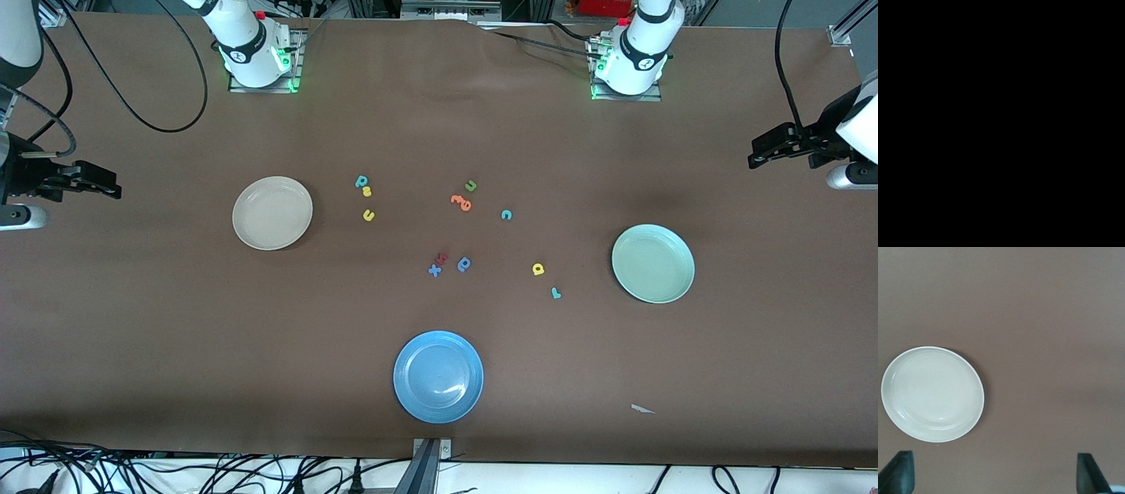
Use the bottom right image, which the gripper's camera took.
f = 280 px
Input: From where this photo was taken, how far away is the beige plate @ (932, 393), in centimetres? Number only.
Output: 56.3
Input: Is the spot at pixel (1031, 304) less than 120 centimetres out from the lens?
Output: Yes.
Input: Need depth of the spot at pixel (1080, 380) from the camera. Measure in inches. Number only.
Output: 21.2
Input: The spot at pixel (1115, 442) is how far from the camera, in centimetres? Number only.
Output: 57.5
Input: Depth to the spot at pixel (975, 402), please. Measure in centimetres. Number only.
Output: 55.1
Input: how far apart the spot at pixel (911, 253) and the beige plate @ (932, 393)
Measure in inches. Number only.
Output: 10.4
